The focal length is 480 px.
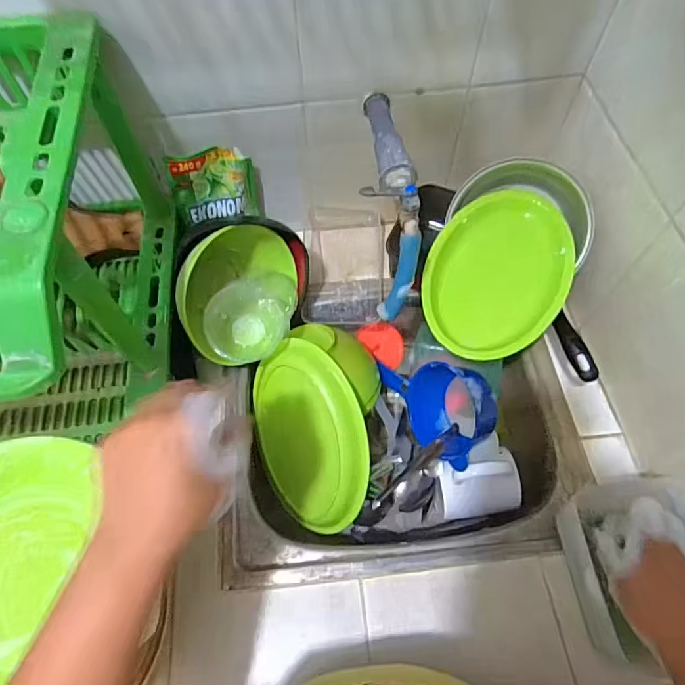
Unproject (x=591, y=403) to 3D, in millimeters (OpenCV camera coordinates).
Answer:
(321, 78, 625)

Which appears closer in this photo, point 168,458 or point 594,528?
point 168,458

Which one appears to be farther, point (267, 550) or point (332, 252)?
point (332, 252)

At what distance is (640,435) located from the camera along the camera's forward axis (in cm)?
56.3

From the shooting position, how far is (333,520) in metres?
0.60

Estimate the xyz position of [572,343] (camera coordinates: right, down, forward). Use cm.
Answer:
(26.4, 0.0, 55.7)

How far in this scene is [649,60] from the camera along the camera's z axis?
0.47 m

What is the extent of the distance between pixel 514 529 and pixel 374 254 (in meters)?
0.42

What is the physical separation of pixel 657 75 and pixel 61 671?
65.8 centimetres

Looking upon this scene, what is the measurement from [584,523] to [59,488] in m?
0.53

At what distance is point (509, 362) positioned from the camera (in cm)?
70.3

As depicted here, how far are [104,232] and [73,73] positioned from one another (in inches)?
10.37

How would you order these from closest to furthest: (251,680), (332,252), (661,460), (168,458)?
(168,458), (251,680), (661,460), (332,252)

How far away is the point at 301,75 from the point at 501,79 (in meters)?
0.24

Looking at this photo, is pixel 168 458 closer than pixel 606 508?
Yes

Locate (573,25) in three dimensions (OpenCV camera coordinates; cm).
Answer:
(25.5, -35.0, 52.7)

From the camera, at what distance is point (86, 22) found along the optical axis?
434 mm

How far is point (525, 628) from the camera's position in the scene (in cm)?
50.7

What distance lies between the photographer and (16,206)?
333mm

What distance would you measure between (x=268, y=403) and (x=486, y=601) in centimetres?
33.1

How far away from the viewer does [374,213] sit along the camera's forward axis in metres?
0.72

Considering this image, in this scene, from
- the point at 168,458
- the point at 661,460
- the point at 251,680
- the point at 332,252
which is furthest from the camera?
the point at 332,252

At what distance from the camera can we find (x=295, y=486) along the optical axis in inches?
23.75
